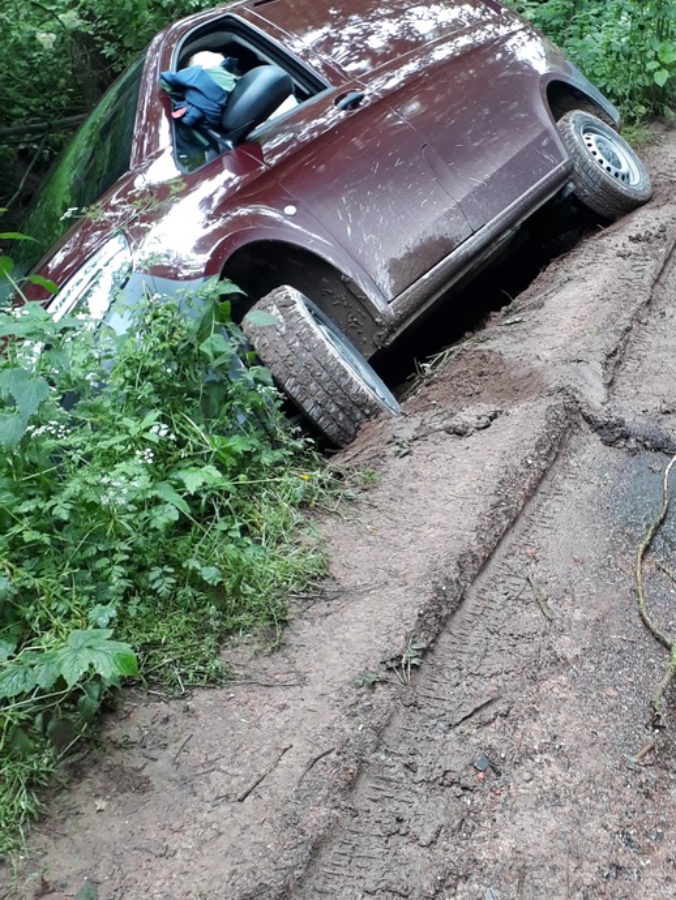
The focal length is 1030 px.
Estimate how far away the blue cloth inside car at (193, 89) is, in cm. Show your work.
Endpoints: (158, 81), (237, 81)
True size ≈ 33.5 cm
Size in pixels = 237 - 158 = 79 px
Depth = focal length × true size / size in pixels = 1030 × 33.5 / 79 = 436.8 cm
